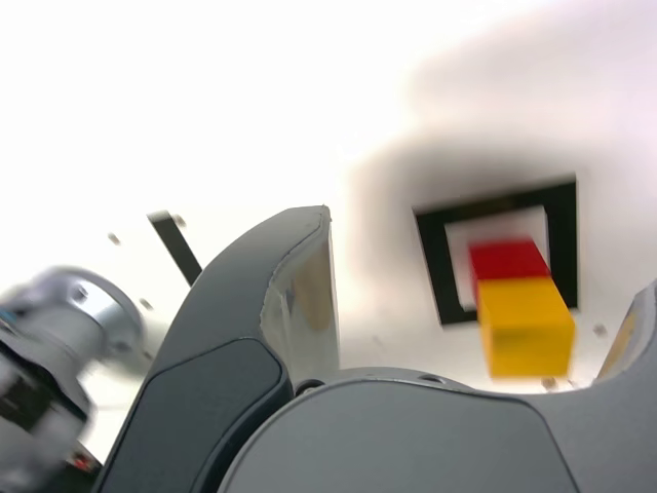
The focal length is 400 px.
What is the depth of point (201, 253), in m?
0.312
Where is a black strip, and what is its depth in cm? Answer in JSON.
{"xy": [167, 230], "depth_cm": 30.6}
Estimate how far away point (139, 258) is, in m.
0.325
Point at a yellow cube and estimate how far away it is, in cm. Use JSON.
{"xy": [526, 320], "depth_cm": 20.9}
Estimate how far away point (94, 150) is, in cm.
27.9
